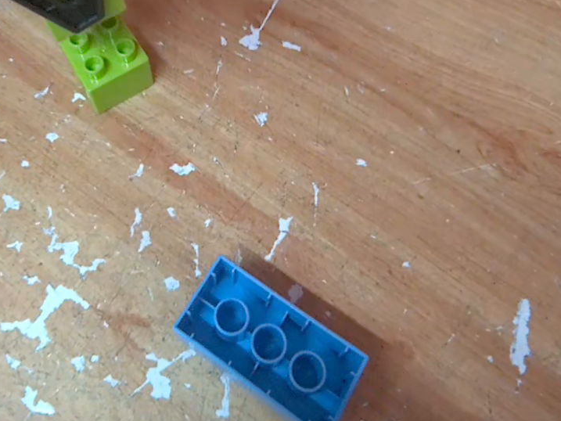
> Suppose the planner flips the frame vertically. Which side, right or left, holds the lime green lego brick seen at (107, 56)?
Left.
> Rotate this picture by 180°. Which side is the lime green lego brick seen at (107, 56) on relative to the blue lego brick seen at (258, 336), left or right?
Right.
